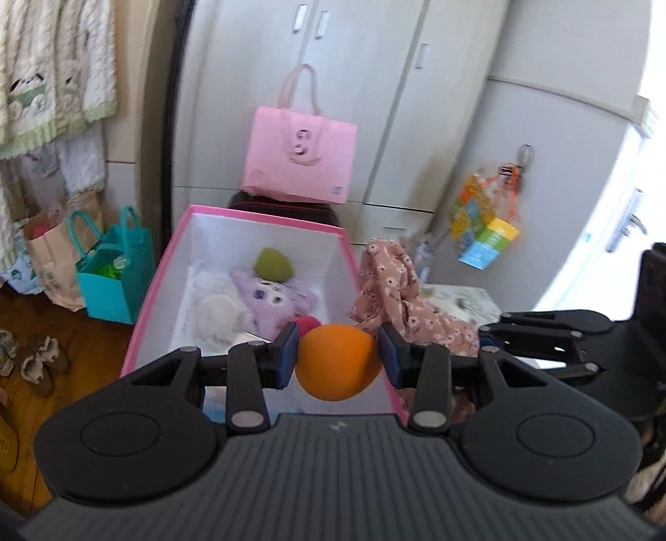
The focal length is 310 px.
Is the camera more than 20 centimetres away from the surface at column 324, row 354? No.
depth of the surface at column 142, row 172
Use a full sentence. In this image, the depth of the surface at column 142, row 172 is roughly 97 centimetres.
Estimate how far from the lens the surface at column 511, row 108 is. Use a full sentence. As far as I can tell, the surface at column 511, row 108 is 89 centimetres from the camera.
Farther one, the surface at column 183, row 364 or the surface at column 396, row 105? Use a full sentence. Depth comparison of the surface at column 183, row 364 and the surface at column 396, row 105: the farther is the surface at column 396, row 105.
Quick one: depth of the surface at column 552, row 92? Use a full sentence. The surface at column 552, row 92 appears at a camera distance of 70 centimetres.
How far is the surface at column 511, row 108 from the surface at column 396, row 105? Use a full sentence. The surface at column 511, row 108 and the surface at column 396, row 105 sit about 43 centimetres from each other.
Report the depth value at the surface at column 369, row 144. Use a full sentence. The scene depth at the surface at column 369, row 144 is 103 centimetres.
